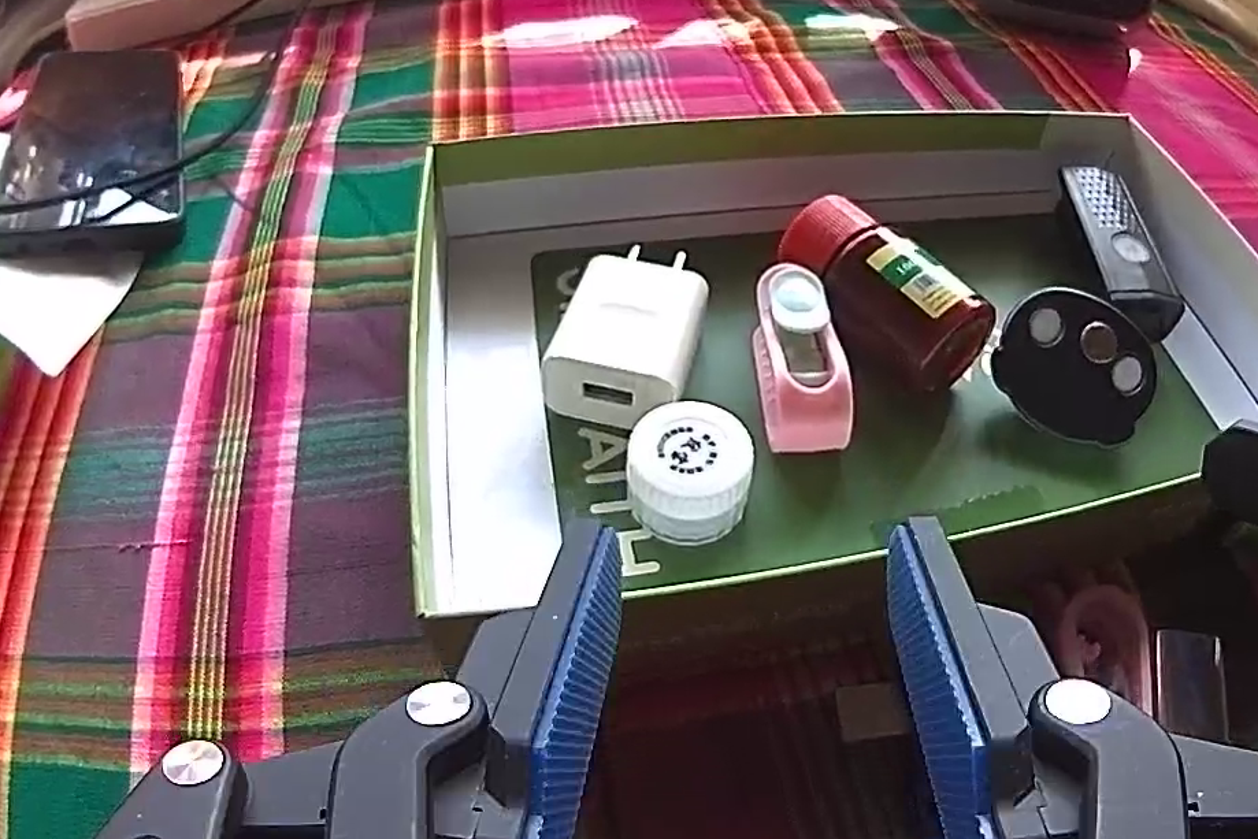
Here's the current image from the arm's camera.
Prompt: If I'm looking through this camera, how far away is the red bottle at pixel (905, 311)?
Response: Roughly 21cm

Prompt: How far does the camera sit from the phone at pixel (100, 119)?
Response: Roughly 26cm

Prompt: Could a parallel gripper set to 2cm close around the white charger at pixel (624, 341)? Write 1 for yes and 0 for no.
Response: 0

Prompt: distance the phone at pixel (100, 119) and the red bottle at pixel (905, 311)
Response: Roughly 31cm

